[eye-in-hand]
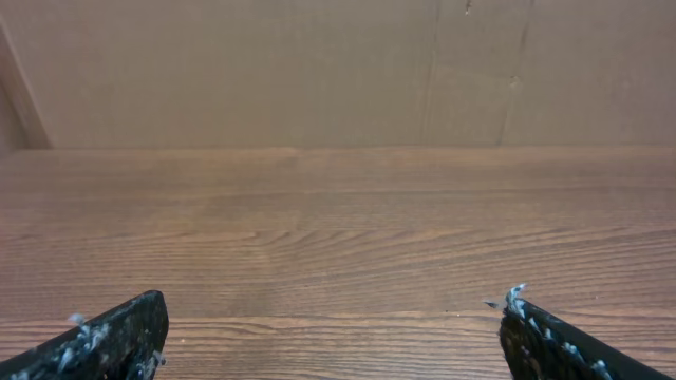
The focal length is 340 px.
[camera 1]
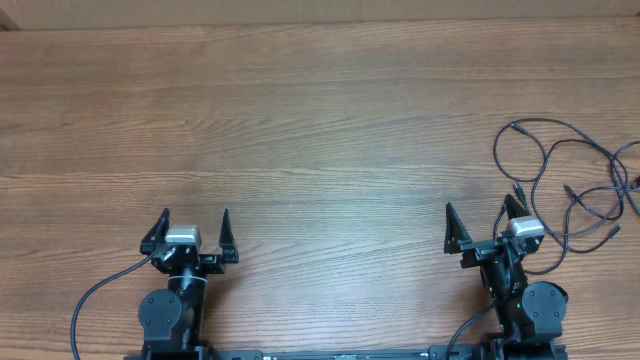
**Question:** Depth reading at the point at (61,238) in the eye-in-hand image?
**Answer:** approx. 39.6 centimeters

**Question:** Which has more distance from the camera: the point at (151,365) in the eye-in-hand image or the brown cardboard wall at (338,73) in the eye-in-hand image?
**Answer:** the brown cardboard wall at (338,73) in the eye-in-hand image

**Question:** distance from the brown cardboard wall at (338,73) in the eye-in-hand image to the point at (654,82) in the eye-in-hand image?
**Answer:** approx. 53.8 centimeters

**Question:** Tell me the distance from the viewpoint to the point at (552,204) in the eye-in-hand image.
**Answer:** approx. 45.3 centimeters

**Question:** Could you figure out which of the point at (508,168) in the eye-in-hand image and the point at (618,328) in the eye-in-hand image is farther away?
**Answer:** the point at (508,168) in the eye-in-hand image

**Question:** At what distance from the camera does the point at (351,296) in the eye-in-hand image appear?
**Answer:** approx. 32.0 centimeters

